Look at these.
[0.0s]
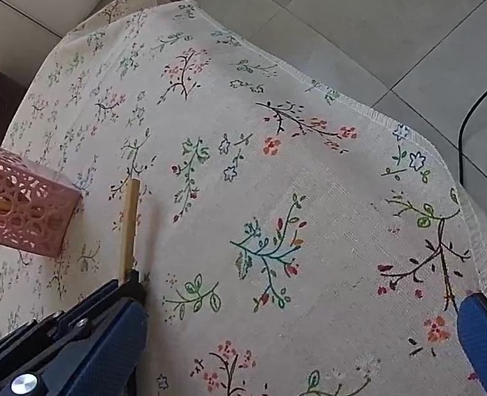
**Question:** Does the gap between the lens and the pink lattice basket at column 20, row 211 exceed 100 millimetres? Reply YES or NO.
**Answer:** YES.

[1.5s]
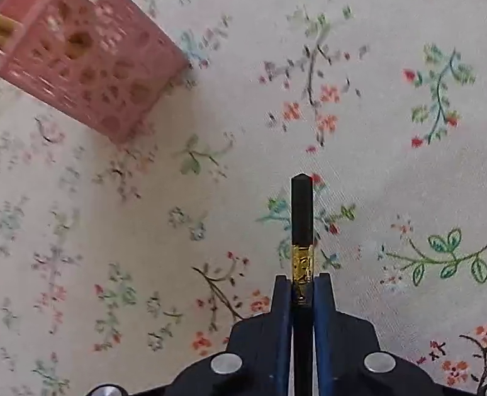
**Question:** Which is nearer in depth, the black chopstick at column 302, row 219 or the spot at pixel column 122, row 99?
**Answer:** black chopstick at column 302, row 219

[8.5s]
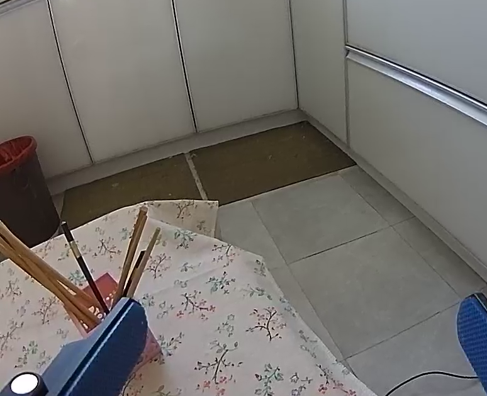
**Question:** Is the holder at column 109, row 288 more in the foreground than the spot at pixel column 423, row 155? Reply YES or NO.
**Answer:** YES.

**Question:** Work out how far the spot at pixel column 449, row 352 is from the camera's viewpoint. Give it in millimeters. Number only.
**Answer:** 618

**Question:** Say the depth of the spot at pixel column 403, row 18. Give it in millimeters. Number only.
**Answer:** 689

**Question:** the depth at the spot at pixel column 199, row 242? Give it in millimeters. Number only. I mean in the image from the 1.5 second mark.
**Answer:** 184

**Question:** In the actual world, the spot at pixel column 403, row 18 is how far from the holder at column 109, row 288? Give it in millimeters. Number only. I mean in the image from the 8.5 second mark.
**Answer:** 726

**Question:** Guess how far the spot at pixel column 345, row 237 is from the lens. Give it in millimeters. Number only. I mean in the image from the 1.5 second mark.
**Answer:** 153

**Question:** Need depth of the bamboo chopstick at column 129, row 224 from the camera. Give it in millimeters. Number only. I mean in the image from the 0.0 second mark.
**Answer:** 249

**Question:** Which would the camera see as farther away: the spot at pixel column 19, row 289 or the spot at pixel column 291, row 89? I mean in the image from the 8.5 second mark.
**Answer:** spot at pixel column 291, row 89

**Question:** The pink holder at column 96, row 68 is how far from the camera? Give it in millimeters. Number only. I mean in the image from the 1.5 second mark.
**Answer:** 184

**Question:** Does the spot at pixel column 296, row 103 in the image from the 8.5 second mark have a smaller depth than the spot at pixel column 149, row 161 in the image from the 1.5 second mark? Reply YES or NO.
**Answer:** NO.

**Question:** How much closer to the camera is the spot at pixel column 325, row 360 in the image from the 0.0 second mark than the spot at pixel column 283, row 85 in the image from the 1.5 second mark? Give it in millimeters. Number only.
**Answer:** 39

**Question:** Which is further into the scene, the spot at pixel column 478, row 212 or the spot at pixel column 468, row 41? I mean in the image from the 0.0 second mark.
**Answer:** spot at pixel column 468, row 41

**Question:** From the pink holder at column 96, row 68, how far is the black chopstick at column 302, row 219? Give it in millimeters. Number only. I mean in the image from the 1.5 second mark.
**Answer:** 137

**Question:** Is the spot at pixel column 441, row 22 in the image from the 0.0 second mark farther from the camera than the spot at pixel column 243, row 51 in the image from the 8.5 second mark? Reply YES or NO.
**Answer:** NO.

